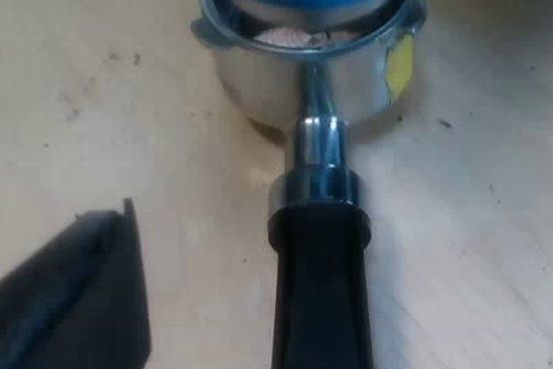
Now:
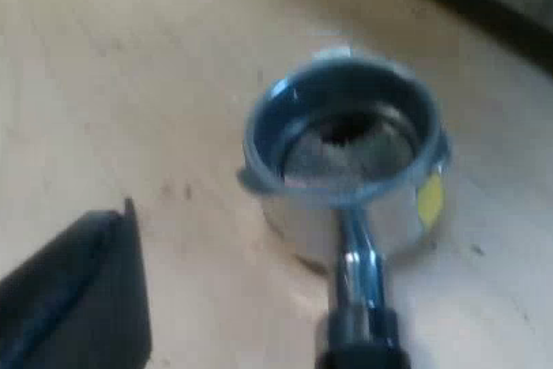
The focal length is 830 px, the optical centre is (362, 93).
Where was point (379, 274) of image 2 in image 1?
[340, 137]
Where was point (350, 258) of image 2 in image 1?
[310, 121]
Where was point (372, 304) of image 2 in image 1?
[332, 166]
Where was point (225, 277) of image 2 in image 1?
[175, 143]
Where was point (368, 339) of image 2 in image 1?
[326, 198]
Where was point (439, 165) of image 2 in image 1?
[412, 28]
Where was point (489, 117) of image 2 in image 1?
out of view
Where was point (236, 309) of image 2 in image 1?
[186, 176]
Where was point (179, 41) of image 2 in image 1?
out of view
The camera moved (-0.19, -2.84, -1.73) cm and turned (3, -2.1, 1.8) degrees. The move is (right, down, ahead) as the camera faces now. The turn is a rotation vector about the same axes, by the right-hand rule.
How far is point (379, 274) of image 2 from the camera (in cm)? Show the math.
Same point in image 1: (340, 137)
Lens distortion: small
Corrected for the turn = (340, 137) rotated by (-3, 2.1, -1.8) degrees = (372, 181)
Parallax in y = 181 - 274 = -93 px
Pixels from centre = 181 - 93 = 88 px
Depth = (focal length · move down - pixels from centre · move ahead) / parallax = (830 · (-2.84) - 88 · (-1.73)) / (-93) = (-2357.2 - (-152.24)) / (-93) = -2204.96 / (-93) = 23.7 cm
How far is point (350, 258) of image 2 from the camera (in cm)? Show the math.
Same point in image 1: (310, 121)
Lens distortion: small
Corrected for the turn = (310, 121) rotated by (-3, 2.1, -1.8) degrees = (342, 166)
Parallax in y = 166 - 258 = -92 px
Pixels from centre = 166 - 93 = 73 px
Depth = (focal length · move down - pixels from centre · move ahead) / parallax = (830 · (-2.84) - 73 · (-1.73)) / (-92) = (-2357.2 - (-126.29)) / (-92) = -2230.91 / (-92) = 24.2 cm
